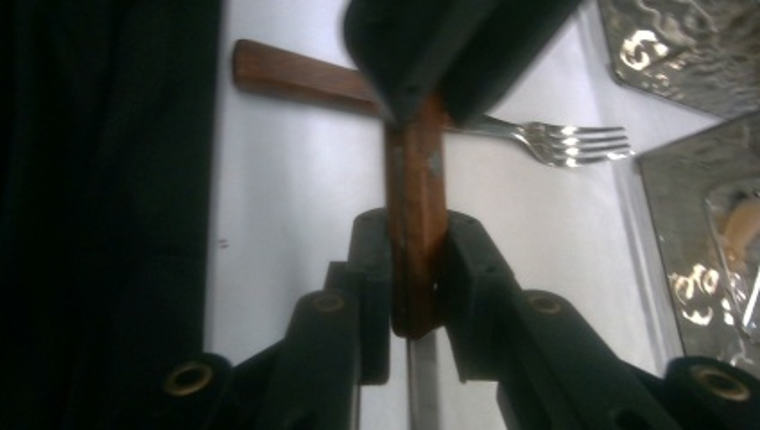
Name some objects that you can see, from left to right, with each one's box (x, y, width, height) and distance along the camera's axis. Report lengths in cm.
- silver metal tray: [599, 0, 161, 118], 23.7 cm
- silver metal tray: [638, 113, 122, 263], 21.7 cm

